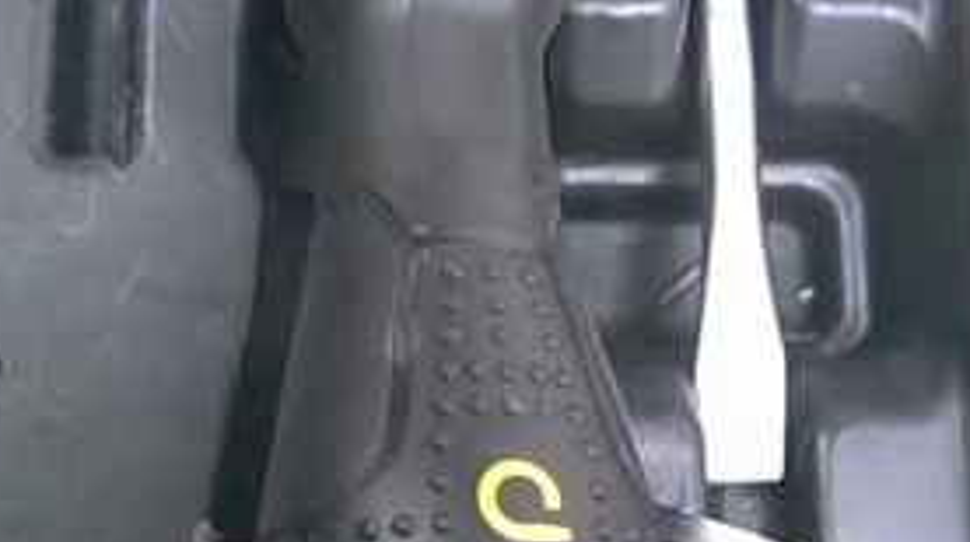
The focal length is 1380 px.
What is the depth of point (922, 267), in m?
0.11
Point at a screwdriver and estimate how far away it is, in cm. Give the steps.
Pixel: (456, 519)
Opposite edges: (285, 387), (607, 364)
Span in the image = sqrt((607 - 285)^2 + (387 - 364)^2) = 323 px
True span: about 2.0 cm
Depth = focal length * true span / span in the image = 1380 * 2.0 / 323 = 8.5 cm
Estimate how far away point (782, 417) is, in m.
0.11
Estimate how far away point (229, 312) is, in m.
0.11
